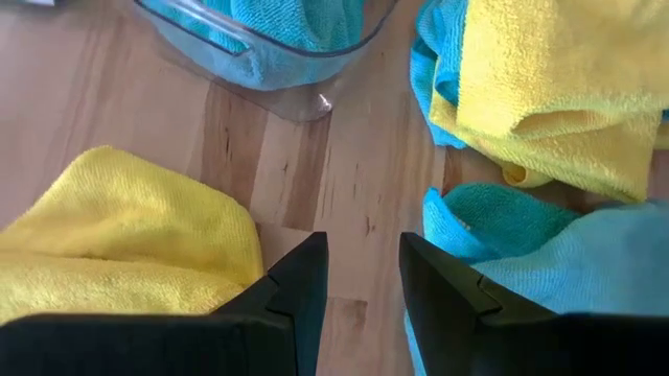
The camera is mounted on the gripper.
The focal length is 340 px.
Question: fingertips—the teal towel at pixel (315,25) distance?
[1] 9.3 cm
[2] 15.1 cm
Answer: [2] 15.1 cm

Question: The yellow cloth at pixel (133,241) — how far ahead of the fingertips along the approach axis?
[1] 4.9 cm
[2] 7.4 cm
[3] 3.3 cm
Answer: [2] 7.4 cm

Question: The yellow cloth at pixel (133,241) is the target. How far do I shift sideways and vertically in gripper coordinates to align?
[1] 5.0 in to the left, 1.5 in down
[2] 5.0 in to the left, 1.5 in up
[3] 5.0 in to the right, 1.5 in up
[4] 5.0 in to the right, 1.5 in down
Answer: [1] 5.0 in to the left, 1.5 in down

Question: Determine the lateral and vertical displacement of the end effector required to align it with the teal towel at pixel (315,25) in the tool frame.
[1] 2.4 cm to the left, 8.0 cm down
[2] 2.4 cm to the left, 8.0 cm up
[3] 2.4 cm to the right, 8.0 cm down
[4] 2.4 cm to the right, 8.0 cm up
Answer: [2] 2.4 cm to the left, 8.0 cm up

